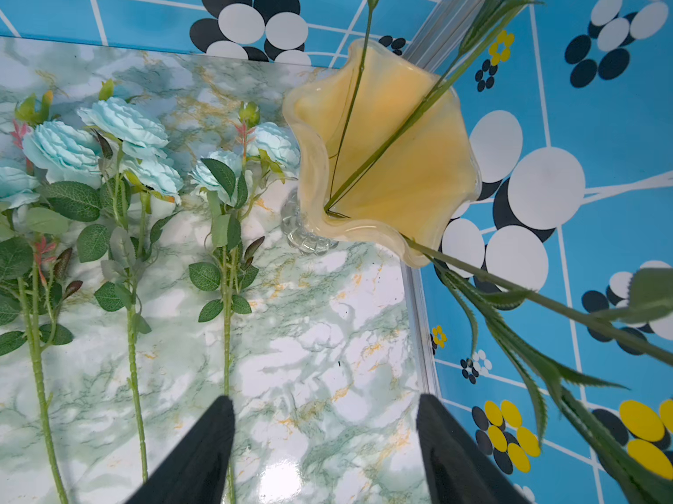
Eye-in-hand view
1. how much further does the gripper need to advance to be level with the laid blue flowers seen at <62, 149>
0.223 m
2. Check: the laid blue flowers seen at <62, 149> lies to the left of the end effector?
Yes
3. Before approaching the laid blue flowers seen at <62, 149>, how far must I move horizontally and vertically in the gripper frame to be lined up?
Left by 0.245 m, then up by 0.038 m
